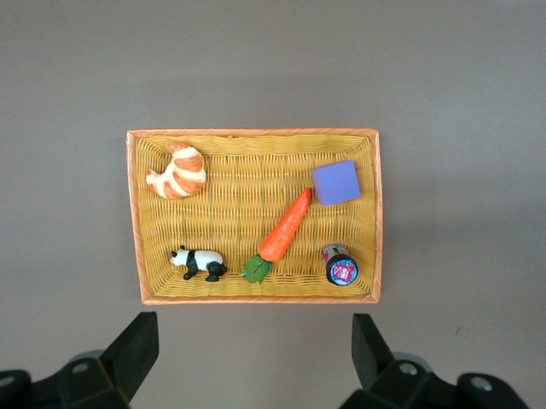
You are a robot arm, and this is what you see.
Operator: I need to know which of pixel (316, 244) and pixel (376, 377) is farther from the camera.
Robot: pixel (316, 244)
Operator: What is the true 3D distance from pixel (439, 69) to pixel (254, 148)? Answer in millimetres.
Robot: 345 mm
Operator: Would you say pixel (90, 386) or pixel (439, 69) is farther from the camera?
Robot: pixel (439, 69)
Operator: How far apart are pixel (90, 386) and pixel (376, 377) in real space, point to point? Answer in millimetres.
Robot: 91 mm
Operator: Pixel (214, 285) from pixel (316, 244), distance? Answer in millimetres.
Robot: 193 mm
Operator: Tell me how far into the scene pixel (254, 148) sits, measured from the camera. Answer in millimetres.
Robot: 555 mm
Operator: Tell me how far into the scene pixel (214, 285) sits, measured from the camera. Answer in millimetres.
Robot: 571 mm
